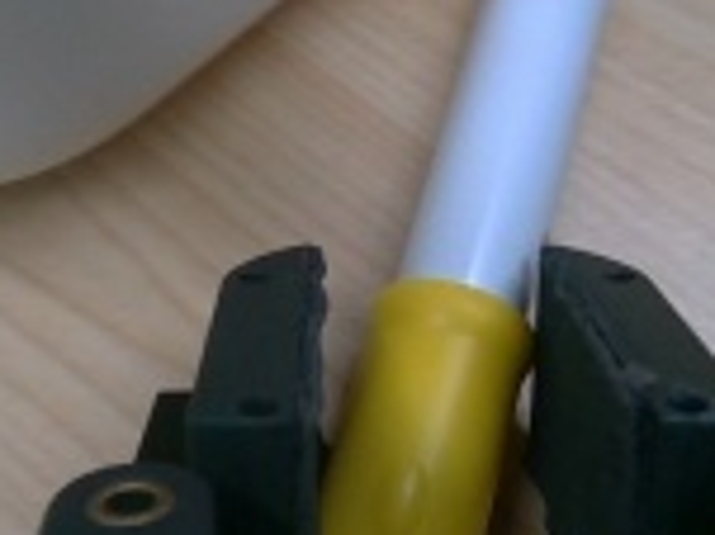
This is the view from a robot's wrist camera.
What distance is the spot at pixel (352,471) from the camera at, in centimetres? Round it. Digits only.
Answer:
8
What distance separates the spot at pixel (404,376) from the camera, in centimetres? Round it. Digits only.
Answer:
8
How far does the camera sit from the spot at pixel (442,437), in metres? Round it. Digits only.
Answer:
0.08
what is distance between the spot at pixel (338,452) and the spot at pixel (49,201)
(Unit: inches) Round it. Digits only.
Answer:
2
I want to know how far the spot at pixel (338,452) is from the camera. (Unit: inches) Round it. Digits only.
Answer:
3
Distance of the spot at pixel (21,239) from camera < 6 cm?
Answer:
no
